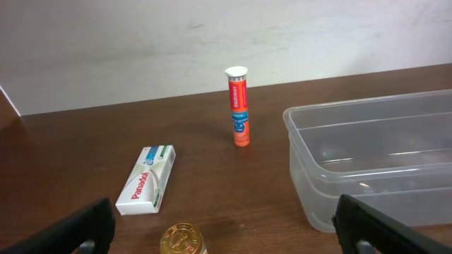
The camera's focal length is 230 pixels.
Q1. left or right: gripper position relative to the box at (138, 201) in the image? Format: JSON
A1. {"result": "right"}

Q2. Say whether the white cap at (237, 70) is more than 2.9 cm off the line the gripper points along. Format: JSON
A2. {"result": false}

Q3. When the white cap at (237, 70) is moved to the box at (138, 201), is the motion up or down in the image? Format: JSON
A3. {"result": "down"}

